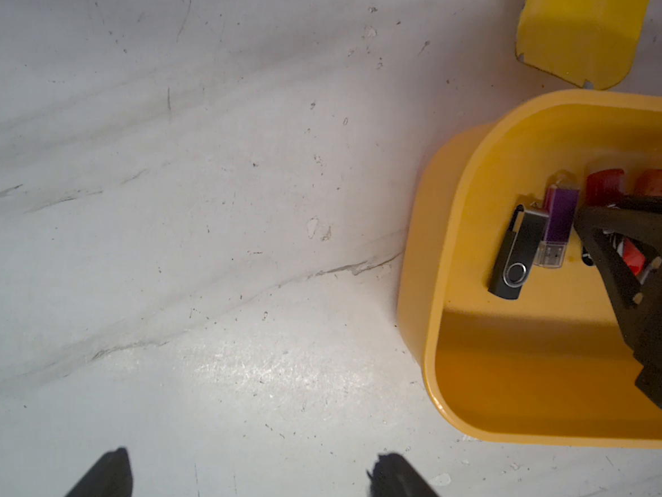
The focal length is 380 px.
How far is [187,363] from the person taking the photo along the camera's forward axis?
0.779ft

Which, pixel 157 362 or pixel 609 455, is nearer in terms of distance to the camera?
pixel 157 362

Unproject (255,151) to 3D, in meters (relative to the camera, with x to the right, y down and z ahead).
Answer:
(-0.046, -0.054, 0.222)

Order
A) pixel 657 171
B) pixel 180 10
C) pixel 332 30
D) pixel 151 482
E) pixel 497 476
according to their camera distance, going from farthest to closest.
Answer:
pixel 497 476
pixel 657 171
pixel 151 482
pixel 332 30
pixel 180 10

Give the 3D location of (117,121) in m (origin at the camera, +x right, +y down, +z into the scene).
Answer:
(-0.122, -0.068, 0.199)

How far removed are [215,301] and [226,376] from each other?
5.0cm

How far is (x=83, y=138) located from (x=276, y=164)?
0.112 metres

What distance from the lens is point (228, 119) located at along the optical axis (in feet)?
0.703

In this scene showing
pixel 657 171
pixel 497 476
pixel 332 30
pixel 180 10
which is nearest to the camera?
pixel 180 10

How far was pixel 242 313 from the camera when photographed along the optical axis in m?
0.240

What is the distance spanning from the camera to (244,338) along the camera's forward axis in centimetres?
24.4

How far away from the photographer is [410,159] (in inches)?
9.67

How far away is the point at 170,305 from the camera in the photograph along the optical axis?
22.7 cm

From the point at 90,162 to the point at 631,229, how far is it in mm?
300

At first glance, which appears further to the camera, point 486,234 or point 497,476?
point 497,476

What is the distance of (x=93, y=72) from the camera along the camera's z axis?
0.628 feet

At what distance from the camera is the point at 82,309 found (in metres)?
0.214

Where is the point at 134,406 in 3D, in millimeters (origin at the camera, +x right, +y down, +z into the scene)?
(-134, 100, 234)

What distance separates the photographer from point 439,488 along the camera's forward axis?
0.305 metres

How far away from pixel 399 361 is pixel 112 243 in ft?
0.666

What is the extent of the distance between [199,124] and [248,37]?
5.2cm

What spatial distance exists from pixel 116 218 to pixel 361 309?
0.542ft

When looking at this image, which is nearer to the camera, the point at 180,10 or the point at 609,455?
the point at 180,10
